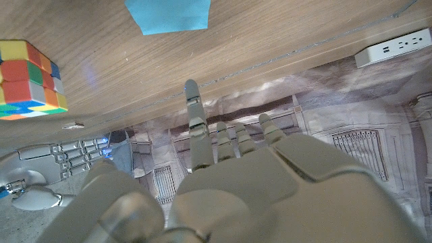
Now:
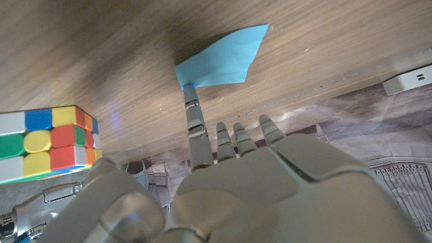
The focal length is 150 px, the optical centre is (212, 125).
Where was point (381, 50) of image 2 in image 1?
[342, 11]
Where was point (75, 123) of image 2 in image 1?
[27, 59]
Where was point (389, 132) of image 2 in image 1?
[353, 102]
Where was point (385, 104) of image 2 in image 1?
[354, 76]
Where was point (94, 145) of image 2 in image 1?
[55, 88]
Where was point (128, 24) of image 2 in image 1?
out of view
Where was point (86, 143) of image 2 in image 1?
[45, 83]
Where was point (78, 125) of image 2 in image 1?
[32, 62]
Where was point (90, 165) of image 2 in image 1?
[51, 107]
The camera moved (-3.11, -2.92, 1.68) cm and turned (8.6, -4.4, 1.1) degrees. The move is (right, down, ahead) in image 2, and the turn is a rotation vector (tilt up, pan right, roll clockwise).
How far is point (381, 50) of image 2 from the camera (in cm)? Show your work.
In image 1: (342, 11)
Lens distortion: small, but non-square pixels can throw off triangulation
Depth ≈ 21.8 cm
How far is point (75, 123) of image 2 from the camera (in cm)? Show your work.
In image 1: (27, 59)
Lens distortion: small, but non-square pixels can throw off triangulation
Depth ≈ 14.0 cm
